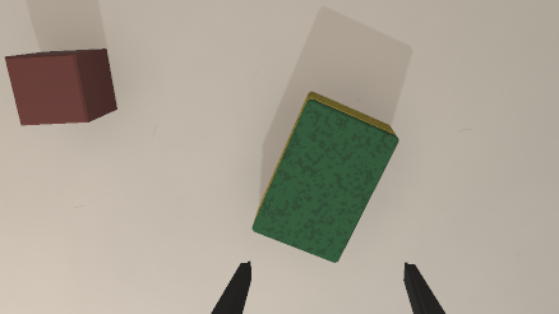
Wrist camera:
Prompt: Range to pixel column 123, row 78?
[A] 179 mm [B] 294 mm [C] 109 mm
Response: [B]

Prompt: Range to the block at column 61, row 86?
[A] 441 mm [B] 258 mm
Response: [B]

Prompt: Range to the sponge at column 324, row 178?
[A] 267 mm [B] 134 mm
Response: [A]

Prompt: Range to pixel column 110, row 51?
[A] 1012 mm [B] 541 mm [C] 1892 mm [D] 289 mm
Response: [D]

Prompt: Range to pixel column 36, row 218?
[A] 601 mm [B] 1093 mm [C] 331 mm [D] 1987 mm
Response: [C]

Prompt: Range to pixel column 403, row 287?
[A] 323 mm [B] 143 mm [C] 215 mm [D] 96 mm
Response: [A]

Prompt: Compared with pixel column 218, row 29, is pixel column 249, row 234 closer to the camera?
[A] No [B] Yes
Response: [A]

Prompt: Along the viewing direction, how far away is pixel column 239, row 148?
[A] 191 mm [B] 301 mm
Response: [B]

